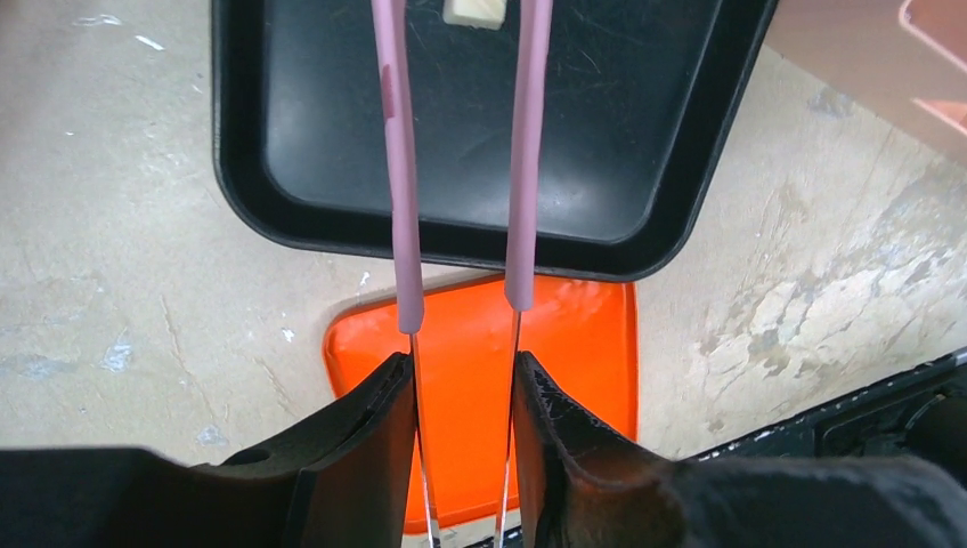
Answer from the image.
[INFO] fingertips to the black tray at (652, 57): 19cm
